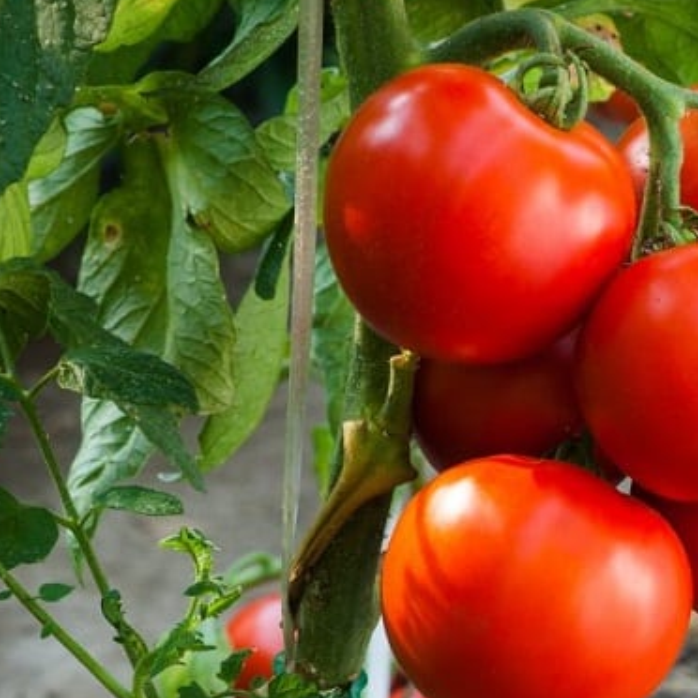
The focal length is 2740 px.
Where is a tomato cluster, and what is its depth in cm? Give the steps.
Pixel: (612, 387)
Opposite edges: (584, 128), (646, 697)
Apparent span = sqrt((646 - 584)**2 + (697 - 128)**2) = 572 px
Actual span ~ 13.5 cm
Depth = focal length * actual span / apparent span = 2740 * 13.5 / 572 = 64.7 cm
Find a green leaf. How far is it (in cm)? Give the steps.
Pixel: (250, 370)
Opposite edges: (209, 471), (286, 244)
Apparent span = sqrt((286 - 209)**2 + (471 - 244)**2) = 240 px
Actual span ~ 7.0 cm
Depth = focal length * actual span / apparent span = 2740 * 7.0 / 240 = 79.9 cm
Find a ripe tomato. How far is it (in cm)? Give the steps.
Pixel: (471, 216)
Opposite edges: (333, 152), (606, 276)
Apparent span = sqrt((606 - 333)**2 + (276 - 152)**2) = 300 px
Actual span ~ 7.0 cm
Depth = focal length * actual span / apparent span = 2740 * 7.0 / 300 = 63.9 cm
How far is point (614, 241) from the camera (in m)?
0.651
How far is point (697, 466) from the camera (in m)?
0.638
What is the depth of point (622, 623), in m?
0.645
